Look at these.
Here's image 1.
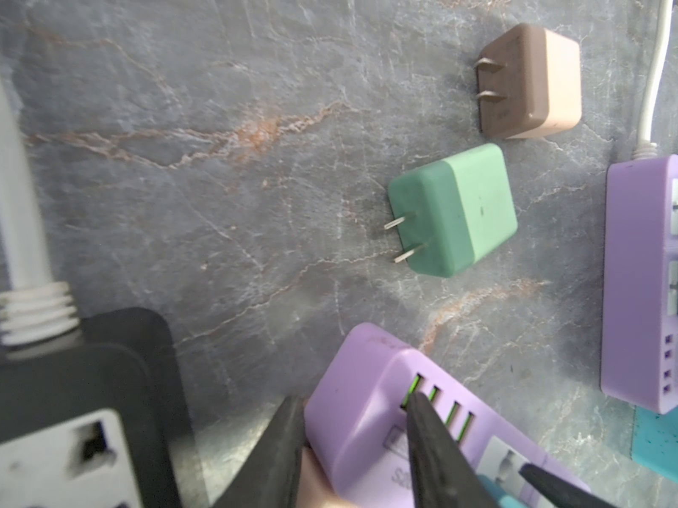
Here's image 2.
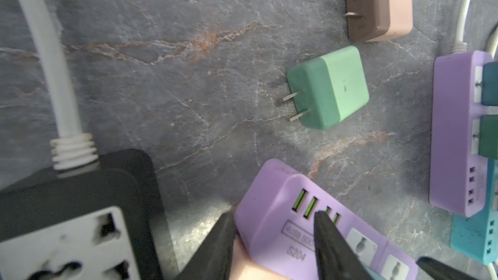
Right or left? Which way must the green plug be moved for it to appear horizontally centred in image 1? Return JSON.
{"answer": "left"}

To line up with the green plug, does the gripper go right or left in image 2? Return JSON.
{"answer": "right"}

